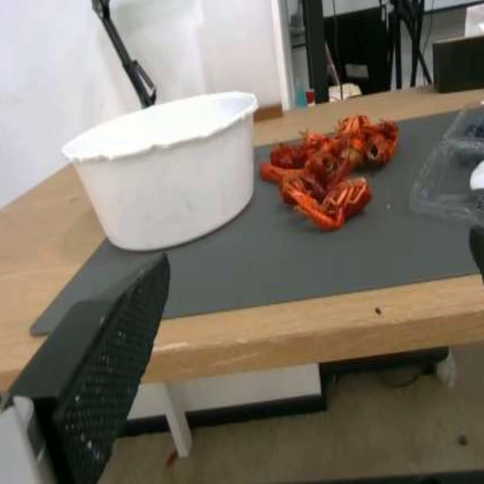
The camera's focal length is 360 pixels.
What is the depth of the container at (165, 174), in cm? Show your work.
Physical size ≈ 18.0 cm
Edge pixels: (90, 199), (252, 147)
Size in pixels = √((252 − 90)² + (199 − 147)²) = 170 px
Distance = focal length × physical size / size in pixels = 360 × 18.0 / 170 = 38.1 cm
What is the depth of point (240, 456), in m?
1.112
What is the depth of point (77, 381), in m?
0.071
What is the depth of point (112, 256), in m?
0.394
